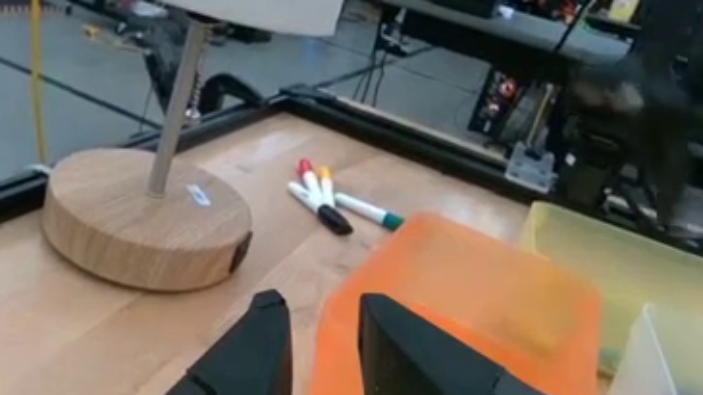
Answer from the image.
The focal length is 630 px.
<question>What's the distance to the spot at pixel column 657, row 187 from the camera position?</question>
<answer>Approximately 40.0 centimeters.</answer>
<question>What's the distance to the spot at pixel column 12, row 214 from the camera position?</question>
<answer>Approximately 39.9 centimeters.</answer>
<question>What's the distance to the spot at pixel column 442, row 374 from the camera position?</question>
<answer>Approximately 7.5 centimeters.</answer>
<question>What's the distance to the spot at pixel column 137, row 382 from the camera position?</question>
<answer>Approximately 30.7 centimeters.</answer>
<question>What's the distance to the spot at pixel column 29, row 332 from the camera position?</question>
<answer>Approximately 31.2 centimeters.</answer>
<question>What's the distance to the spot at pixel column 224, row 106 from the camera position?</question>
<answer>Approximately 76.4 centimeters.</answer>
